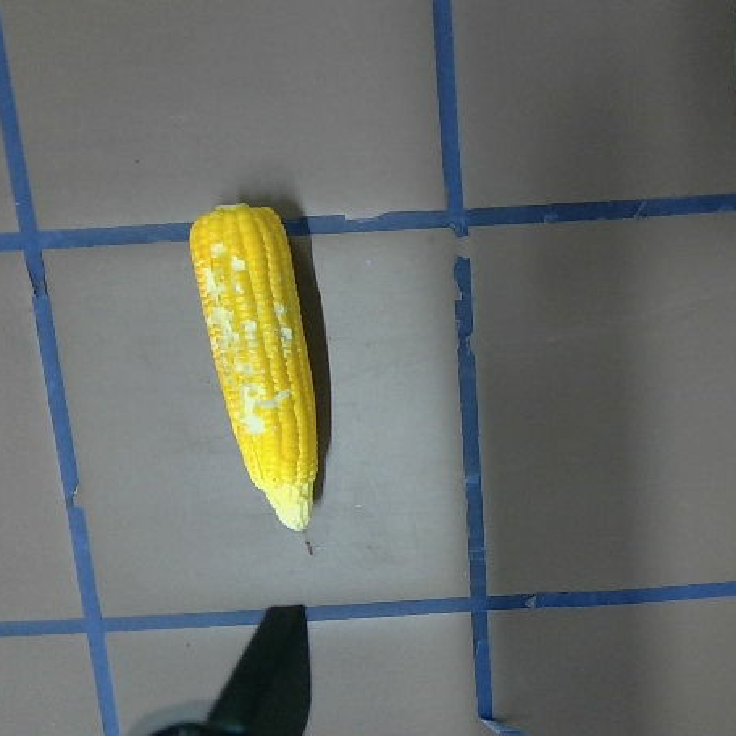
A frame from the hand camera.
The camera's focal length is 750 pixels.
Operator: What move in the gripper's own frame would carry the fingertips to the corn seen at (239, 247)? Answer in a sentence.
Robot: Seen from the gripper's frame, the fingertips reach the corn by moving 13.1 cm to the left, 8.5 cm up and 22.5 cm forward.
